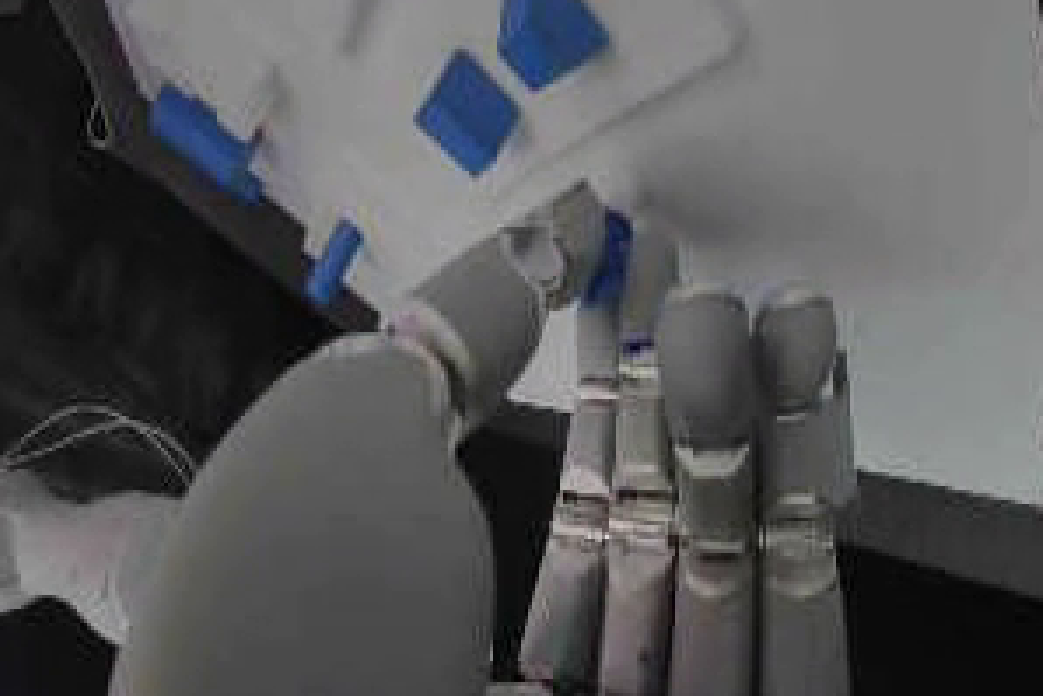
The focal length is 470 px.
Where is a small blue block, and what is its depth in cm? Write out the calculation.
Location: (470, 117)
Opposite edges: (437, 84), (499, 146)
Size in pixels = √((499 - 437)² + (146 - 84)²) = 88 px
Physical size ≈ 2.0 cm
Depth = focal length · physical size / size in pixels = 470 · 2.0 / 88 = 10.7 cm
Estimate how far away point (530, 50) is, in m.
0.078
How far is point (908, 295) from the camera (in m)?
0.097
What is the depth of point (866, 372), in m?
0.126
